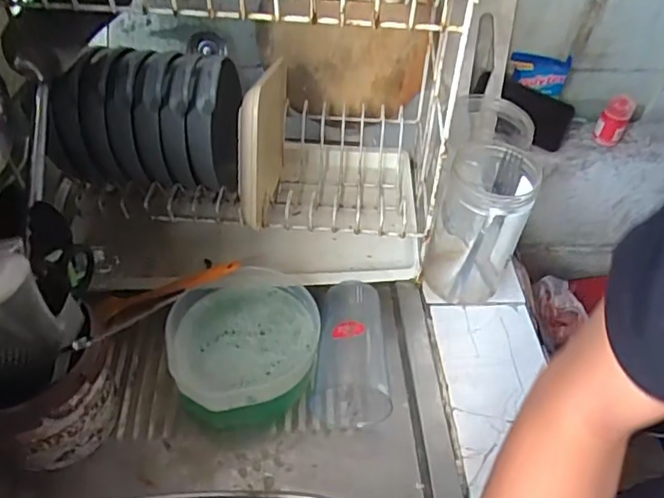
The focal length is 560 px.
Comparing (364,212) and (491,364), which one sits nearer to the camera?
(491,364)

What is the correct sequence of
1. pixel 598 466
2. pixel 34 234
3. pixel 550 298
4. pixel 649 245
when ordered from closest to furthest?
pixel 649 245 < pixel 598 466 < pixel 34 234 < pixel 550 298

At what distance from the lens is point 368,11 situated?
0.52 m

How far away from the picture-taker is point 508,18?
30.77 inches

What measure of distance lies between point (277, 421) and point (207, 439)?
67 millimetres

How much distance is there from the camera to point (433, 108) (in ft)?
1.97

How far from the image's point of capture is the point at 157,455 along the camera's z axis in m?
0.53

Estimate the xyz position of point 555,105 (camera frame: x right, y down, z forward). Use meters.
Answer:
(0.353, -0.227, 0.882)

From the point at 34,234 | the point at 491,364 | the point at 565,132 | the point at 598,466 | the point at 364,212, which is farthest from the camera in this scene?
the point at 565,132

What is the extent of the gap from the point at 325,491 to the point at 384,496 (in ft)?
0.17

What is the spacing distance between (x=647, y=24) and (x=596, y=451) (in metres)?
0.76

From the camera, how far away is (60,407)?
453mm

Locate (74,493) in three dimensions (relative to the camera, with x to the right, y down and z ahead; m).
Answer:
(-0.223, 0.213, 0.499)

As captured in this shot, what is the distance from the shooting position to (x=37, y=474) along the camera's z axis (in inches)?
20.11

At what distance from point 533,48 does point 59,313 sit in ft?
2.47

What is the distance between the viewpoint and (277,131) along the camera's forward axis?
0.74 m

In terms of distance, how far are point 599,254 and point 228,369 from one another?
30.60 inches

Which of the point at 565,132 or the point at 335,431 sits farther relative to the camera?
the point at 565,132

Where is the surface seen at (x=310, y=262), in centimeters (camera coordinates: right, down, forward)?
(-2.5, 1.6, 66.0)

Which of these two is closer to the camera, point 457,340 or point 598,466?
point 598,466

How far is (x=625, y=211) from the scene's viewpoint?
96.0cm

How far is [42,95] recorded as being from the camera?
46.3cm

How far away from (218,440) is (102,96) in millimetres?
336
